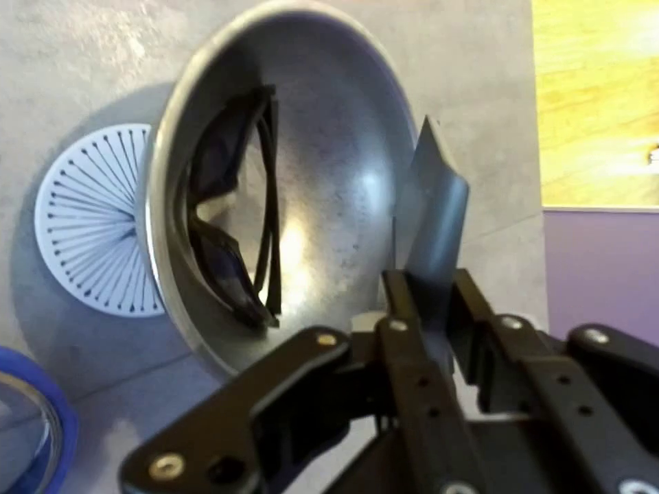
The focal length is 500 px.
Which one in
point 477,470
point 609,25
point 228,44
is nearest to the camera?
point 477,470

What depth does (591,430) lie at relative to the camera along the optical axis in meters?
0.082

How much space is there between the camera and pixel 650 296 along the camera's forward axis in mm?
1202

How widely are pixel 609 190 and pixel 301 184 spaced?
7.672 ft

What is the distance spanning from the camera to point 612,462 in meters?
0.074

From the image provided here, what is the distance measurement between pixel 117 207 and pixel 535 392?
23.5 centimetres

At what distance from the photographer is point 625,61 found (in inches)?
88.26

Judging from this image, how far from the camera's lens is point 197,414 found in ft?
0.314

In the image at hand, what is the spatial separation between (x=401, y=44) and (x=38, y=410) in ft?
1.076

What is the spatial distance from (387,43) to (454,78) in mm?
78

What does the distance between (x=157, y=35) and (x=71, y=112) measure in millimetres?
61

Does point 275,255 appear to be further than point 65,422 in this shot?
Yes

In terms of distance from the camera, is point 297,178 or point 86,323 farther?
point 297,178

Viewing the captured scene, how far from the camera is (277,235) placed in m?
0.319

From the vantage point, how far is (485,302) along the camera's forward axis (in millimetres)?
142

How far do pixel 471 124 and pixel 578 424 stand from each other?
383mm

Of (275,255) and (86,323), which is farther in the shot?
(275,255)

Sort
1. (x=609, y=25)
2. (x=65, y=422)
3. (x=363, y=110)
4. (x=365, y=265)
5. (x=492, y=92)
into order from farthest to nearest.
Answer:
(x=609, y=25) → (x=492, y=92) → (x=365, y=265) → (x=363, y=110) → (x=65, y=422)

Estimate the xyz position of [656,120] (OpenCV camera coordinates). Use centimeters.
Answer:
(163.8, -63.5, 251.3)

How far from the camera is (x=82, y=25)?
24.4 centimetres

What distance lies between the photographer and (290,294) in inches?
13.13

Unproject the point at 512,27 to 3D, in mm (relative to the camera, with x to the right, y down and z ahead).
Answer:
(166, -199, 456)

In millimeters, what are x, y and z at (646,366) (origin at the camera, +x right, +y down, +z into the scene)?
(68, 26, 107)
